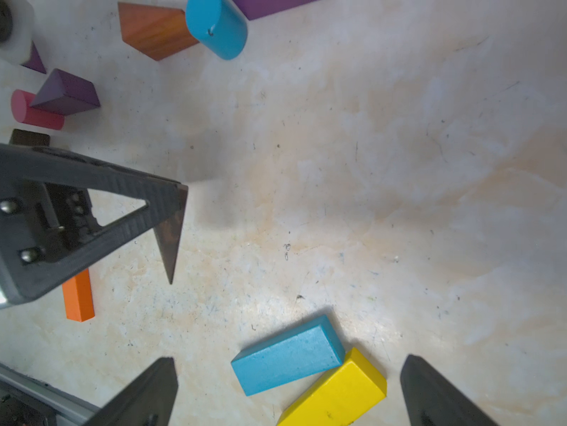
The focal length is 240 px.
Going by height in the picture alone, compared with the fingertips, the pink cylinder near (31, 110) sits higher.
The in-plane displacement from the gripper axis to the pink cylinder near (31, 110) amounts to 10.2 in to the left and 3.1 in up.
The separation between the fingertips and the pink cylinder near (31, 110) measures 13.2 in.
